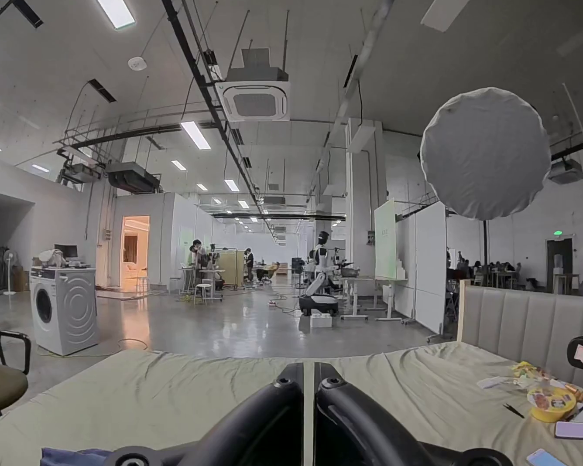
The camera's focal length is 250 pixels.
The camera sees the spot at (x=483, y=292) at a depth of 1.06 meters.
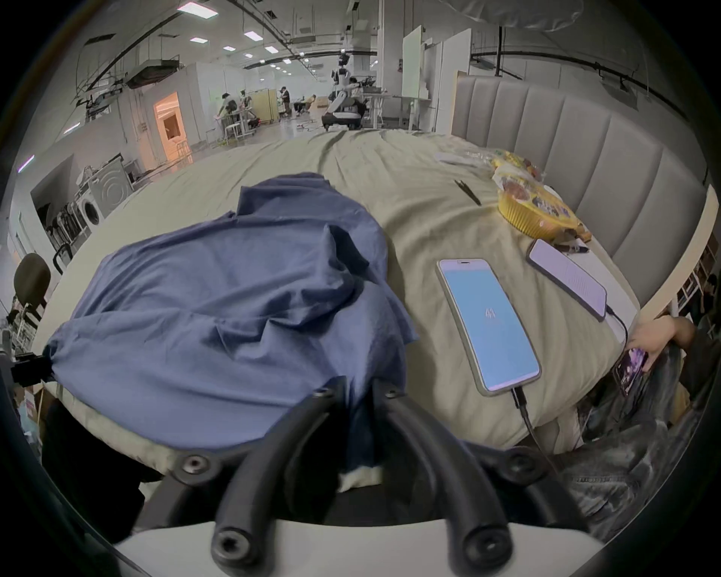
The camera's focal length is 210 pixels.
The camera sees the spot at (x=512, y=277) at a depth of 0.22 meters.
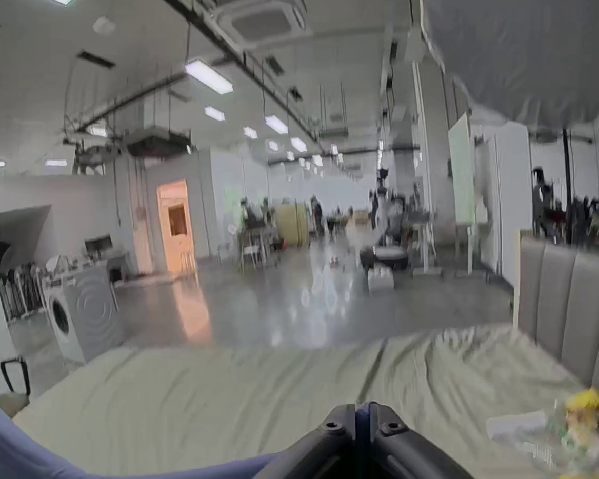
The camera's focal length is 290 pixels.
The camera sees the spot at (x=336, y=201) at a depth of 8.06 meters.
